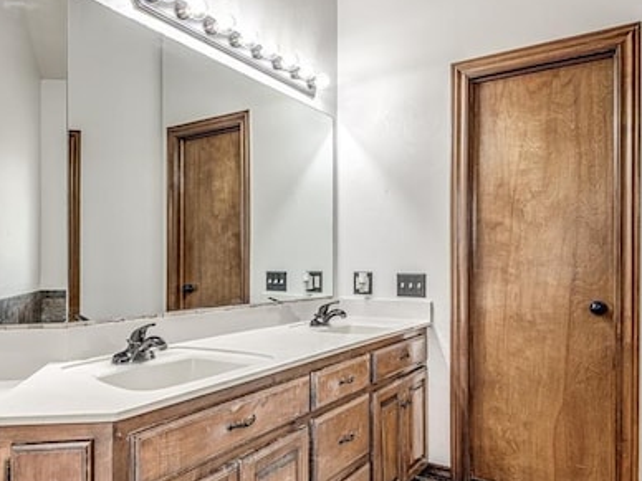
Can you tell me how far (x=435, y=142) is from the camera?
2841 millimetres

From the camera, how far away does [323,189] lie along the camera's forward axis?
119 inches

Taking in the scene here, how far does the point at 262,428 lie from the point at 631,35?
2129 millimetres

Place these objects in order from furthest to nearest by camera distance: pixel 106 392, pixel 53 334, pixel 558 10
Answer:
pixel 558 10, pixel 53 334, pixel 106 392

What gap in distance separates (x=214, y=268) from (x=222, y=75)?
2.74 feet

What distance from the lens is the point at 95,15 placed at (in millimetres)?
1825

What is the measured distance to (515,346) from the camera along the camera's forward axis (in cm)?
267

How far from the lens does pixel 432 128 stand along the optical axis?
286 cm

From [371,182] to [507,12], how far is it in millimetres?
999

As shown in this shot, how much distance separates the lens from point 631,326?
235 cm

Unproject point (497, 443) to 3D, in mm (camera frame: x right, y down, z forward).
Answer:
(841, 982, 2701)

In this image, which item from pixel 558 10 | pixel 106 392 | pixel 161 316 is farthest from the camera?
pixel 558 10

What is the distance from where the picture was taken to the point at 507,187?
8.89 ft

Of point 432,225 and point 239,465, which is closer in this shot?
point 239,465

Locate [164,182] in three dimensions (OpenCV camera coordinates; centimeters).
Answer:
(-59, -22, 209)

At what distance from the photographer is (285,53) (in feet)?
9.15

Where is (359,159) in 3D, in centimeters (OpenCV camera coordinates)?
(20, -43, 307)

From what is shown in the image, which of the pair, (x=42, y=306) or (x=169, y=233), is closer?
(x=42, y=306)

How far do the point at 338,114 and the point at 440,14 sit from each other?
71 cm

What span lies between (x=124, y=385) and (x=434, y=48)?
220cm

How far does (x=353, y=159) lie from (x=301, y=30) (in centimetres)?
71

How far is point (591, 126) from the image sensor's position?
2522 mm

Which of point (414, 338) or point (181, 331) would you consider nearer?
point (181, 331)
